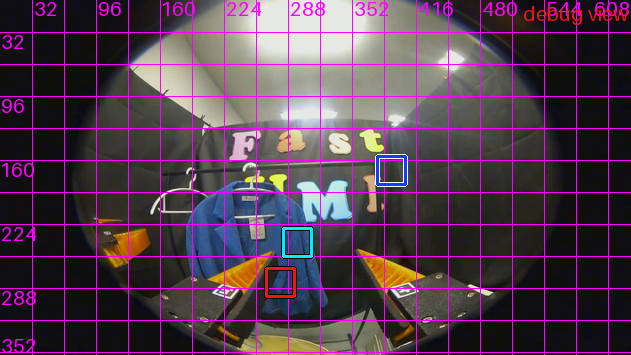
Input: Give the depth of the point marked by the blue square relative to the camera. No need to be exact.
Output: 1.10 m.
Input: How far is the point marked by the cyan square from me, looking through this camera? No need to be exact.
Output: 0.51 m.
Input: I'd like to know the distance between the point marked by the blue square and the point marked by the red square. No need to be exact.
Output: 1.08 m.
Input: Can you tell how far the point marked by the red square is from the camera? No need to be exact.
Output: 0.44 m.
